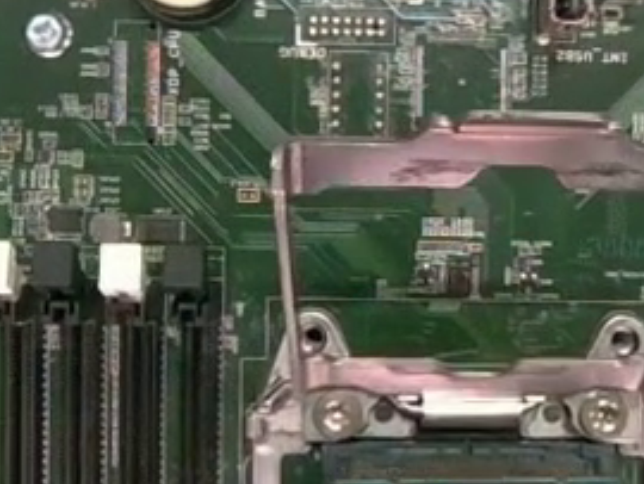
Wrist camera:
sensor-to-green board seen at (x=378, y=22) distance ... 17 cm
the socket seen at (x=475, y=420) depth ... 16 cm
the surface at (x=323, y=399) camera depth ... 17 cm
